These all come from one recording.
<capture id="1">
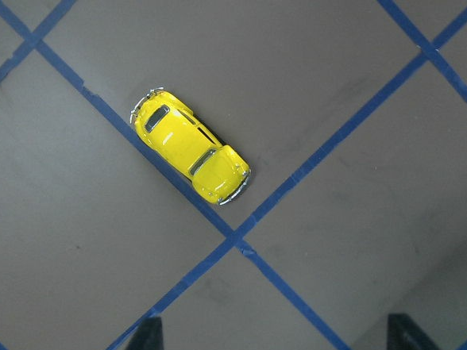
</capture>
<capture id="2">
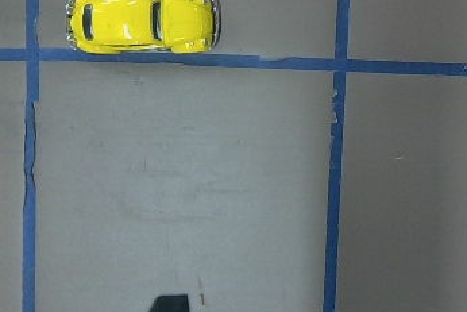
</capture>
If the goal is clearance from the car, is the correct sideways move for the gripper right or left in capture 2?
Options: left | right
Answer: right
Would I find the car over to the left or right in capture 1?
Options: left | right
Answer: left
